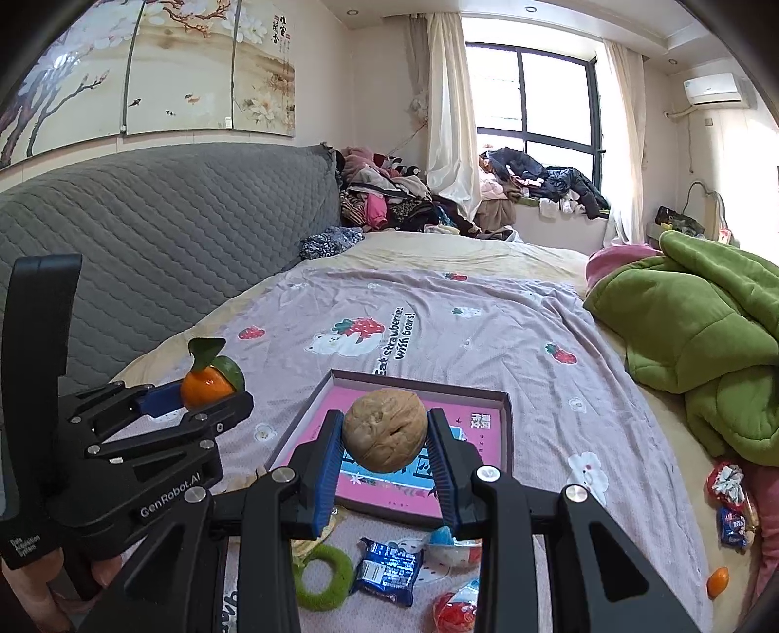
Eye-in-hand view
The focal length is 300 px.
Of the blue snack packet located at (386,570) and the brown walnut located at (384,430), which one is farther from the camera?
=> The blue snack packet lies farther out.
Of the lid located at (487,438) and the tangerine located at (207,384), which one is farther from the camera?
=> The lid lies farther out.
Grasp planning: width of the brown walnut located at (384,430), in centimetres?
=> roughly 3.0 centimetres
